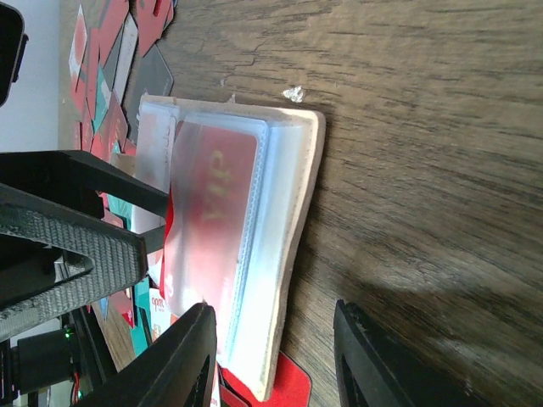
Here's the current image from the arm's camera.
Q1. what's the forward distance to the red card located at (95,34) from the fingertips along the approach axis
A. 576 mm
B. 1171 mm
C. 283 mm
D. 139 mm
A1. C

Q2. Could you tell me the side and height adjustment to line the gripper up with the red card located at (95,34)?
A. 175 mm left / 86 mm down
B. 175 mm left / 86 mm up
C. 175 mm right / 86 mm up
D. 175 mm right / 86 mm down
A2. B

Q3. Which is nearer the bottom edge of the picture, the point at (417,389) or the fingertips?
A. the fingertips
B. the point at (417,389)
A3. B

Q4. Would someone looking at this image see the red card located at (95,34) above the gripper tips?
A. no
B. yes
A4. B

